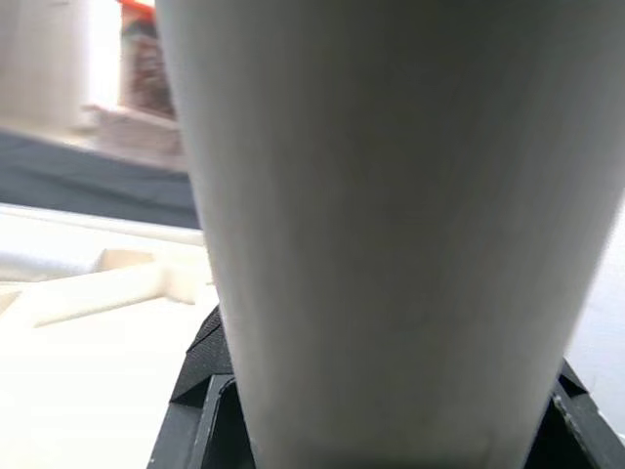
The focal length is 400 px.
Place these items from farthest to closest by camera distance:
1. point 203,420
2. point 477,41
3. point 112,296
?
point 112,296
point 203,420
point 477,41

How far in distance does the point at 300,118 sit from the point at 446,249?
21 mm

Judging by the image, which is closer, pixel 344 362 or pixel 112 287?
pixel 344 362

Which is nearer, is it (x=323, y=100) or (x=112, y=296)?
(x=323, y=100)

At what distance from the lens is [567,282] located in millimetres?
48

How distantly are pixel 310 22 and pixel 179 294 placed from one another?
0.991 feet

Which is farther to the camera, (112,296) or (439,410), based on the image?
(112,296)

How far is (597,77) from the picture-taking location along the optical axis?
0.037m

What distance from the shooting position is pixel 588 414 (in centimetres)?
6.1

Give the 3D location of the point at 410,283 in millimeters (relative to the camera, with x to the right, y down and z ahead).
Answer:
(11, 6, 45)

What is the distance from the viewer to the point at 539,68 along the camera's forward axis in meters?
0.036

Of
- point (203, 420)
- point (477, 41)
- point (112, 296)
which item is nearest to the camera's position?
point (477, 41)

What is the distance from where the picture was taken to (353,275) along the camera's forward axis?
0.045m

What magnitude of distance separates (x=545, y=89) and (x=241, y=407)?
0.197 feet

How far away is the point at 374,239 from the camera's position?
0.043m

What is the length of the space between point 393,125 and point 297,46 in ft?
0.038

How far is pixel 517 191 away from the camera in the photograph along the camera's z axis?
41 millimetres

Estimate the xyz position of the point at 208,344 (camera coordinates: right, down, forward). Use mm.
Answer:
(-19, 21, 72)

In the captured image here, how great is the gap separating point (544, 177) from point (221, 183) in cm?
3.5

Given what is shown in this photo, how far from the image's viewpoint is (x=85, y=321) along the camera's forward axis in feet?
0.846

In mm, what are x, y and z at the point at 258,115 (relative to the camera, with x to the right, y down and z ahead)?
(-6, -12, 41)

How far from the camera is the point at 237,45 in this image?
3.9 centimetres
